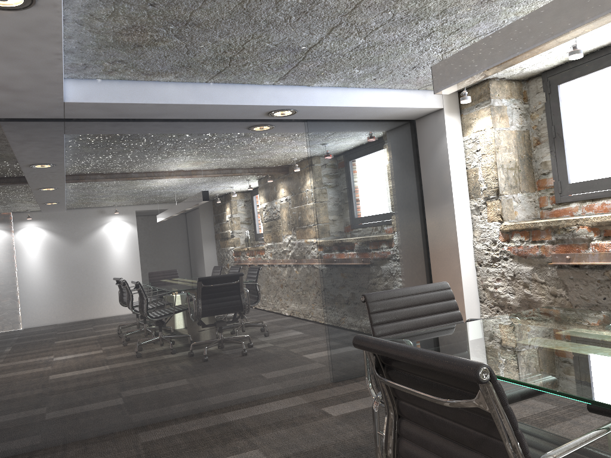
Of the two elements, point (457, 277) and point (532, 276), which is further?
point (457, 277)

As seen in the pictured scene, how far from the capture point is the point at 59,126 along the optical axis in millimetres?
3352

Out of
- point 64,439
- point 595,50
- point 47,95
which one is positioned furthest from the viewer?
point 595,50

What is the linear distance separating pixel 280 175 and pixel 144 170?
38.8 inches

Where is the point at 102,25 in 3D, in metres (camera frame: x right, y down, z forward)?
(-0.91, -0.92, 2.38)

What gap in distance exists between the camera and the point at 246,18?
246 cm

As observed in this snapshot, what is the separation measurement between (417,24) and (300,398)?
2.52m

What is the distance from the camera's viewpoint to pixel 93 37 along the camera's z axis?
2.50 metres

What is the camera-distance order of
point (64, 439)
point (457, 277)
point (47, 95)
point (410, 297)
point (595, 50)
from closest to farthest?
point (410, 297), point (47, 95), point (64, 439), point (595, 50), point (457, 277)

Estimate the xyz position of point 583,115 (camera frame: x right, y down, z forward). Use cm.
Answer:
(191, -78, 364)

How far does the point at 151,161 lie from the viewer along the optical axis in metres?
3.57

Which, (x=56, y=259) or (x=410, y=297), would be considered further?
(x=56, y=259)

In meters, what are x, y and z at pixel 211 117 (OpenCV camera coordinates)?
(-0.65, -0.77, 3.68)

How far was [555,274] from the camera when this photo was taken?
136 inches

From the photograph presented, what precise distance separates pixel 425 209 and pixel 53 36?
311 cm

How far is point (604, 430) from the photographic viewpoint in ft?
3.39

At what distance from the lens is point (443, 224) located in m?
4.22

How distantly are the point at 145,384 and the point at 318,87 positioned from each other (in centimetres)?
231

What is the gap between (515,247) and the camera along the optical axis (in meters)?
3.74

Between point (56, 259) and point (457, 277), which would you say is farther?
point (457, 277)

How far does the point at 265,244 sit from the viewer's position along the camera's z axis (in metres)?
3.87

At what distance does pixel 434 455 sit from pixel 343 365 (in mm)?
2806

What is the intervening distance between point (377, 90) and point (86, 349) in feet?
8.72
